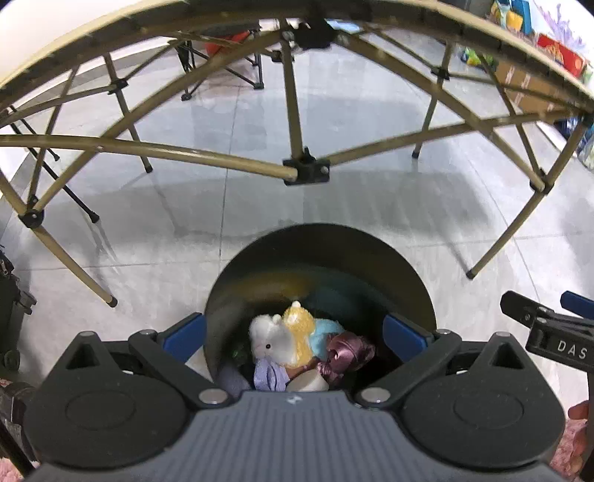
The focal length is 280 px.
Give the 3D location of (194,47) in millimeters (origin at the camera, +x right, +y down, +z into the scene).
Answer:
(-619, -1233, 1289)

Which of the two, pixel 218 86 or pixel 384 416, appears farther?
pixel 218 86

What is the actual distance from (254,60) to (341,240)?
132.6 centimetres

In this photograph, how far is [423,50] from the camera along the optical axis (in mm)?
1647

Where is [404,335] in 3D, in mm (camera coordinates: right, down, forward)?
(47, 38, 110)

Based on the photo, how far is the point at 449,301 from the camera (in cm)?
53.3

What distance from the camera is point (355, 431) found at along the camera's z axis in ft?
0.156

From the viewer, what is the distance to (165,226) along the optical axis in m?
0.625

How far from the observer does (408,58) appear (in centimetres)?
140.3

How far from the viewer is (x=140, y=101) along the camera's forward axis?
3.321ft

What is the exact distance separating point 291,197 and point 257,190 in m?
0.091

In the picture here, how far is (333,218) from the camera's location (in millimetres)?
644

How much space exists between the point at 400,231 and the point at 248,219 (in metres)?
0.361

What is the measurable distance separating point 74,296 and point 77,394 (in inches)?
26.59

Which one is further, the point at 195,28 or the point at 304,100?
the point at 304,100

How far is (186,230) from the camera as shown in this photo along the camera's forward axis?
2.031ft

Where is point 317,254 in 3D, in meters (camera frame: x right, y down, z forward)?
(0.027, 0.007, 0.332)

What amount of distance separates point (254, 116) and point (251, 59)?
57.4 centimetres

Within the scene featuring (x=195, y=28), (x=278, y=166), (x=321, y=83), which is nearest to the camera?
(x=195, y=28)

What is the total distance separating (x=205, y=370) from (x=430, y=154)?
88.1 centimetres

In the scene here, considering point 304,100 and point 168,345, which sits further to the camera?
point 304,100

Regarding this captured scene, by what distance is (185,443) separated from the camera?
0.041m

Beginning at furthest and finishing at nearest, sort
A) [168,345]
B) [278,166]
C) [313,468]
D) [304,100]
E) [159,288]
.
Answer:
[304,100] → [159,288] → [278,166] → [168,345] → [313,468]
